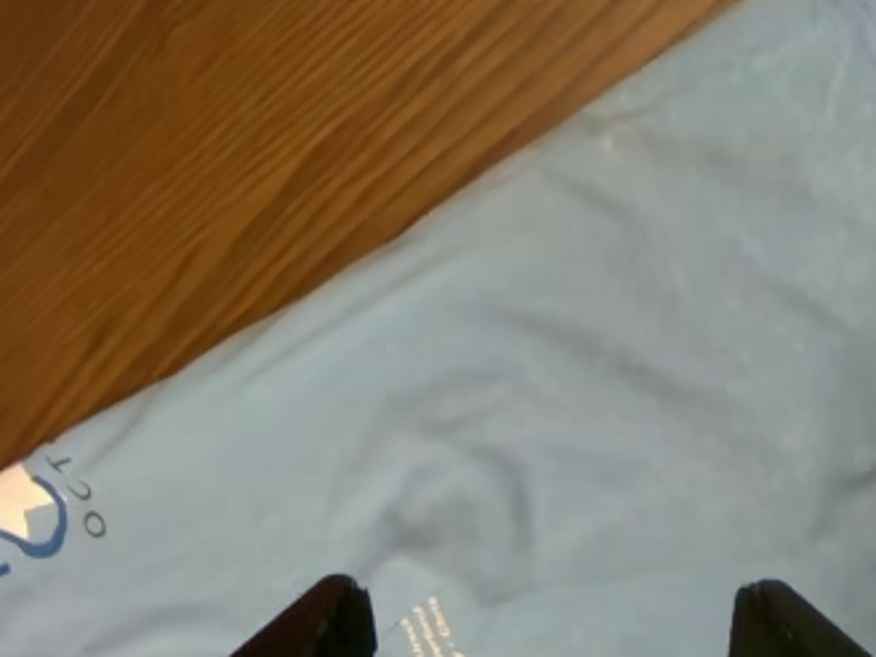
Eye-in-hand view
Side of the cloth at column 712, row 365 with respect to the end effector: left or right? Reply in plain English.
In the photo, the cloth at column 712, row 365 is found to the right of the gripper.
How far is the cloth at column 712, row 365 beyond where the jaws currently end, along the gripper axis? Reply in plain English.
The forward distance from the fingertips along the gripper's pointing direction to the cloth at column 712, row 365 is 174 mm.
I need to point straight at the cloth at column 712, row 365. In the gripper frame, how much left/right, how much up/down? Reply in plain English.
To line the gripper up with the cloth at column 712, row 365 in its own frame, it should move 52 mm right and 62 mm down.
